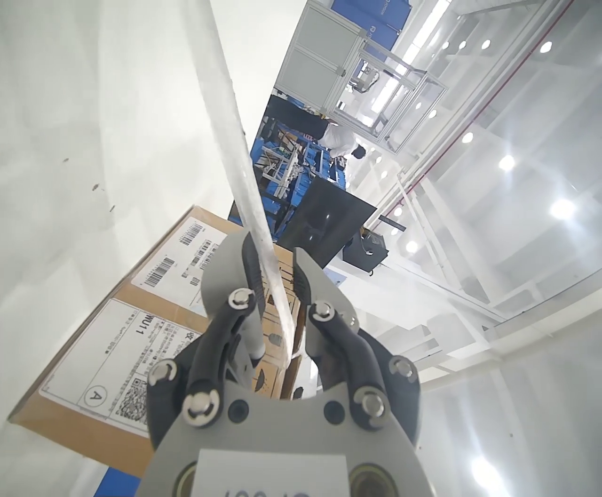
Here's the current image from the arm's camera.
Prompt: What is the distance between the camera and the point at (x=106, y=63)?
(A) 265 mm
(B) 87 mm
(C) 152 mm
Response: (B) 87 mm

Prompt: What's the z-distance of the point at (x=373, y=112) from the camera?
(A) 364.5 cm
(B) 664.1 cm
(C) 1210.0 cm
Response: (A) 364.5 cm

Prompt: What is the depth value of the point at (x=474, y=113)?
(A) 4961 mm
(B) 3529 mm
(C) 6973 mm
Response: (A) 4961 mm

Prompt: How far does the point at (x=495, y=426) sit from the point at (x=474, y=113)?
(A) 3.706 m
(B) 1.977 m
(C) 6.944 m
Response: (C) 6.944 m

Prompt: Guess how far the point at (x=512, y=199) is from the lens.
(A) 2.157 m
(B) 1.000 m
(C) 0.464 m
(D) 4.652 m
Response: (D) 4.652 m

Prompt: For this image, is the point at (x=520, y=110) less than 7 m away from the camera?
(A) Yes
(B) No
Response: (A) Yes

